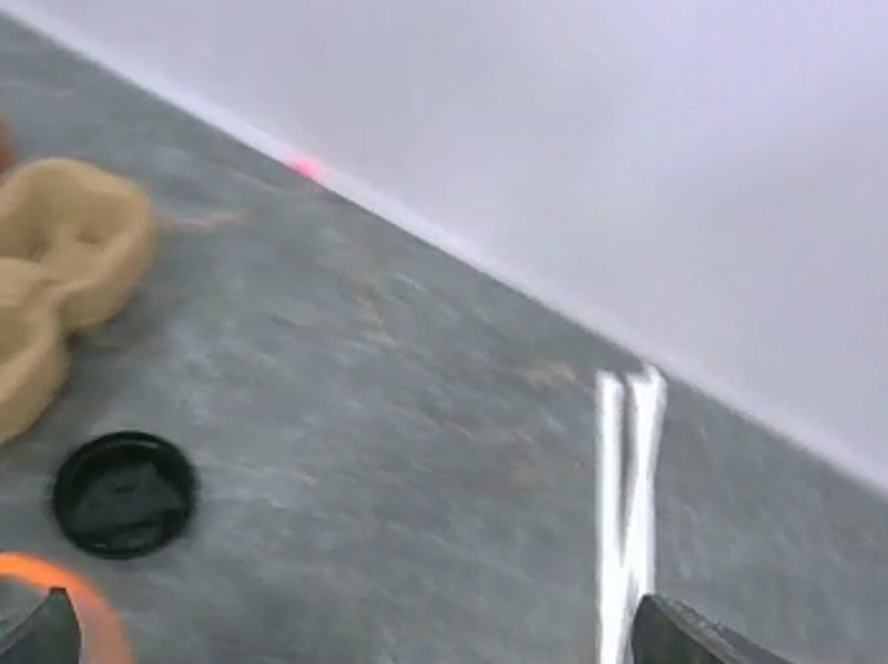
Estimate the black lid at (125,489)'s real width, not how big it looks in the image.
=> It measures about 0.087 m.
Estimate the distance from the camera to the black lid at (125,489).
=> The black lid at (125,489) sits about 0.635 m away.
